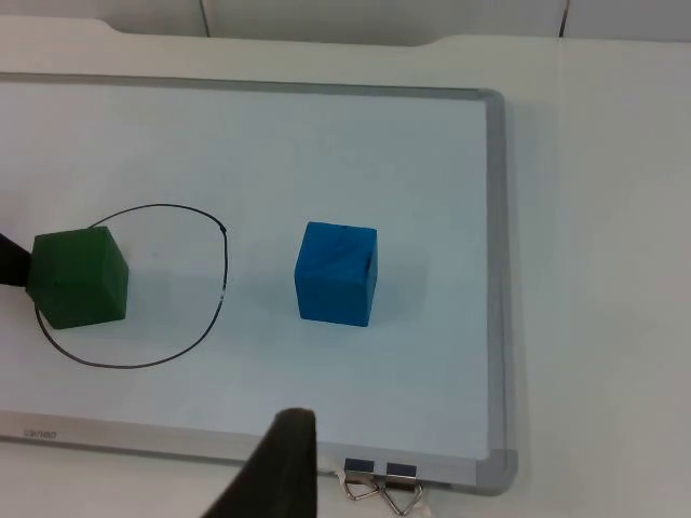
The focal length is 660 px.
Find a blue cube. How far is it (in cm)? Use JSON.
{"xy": [337, 273], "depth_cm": 42.7}
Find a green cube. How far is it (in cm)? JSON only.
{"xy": [79, 276], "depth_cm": 43.9}
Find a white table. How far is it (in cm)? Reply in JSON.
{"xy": [605, 271], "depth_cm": 49.4}
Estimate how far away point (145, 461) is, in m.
0.413
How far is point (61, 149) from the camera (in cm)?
60.8
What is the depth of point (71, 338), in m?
0.471
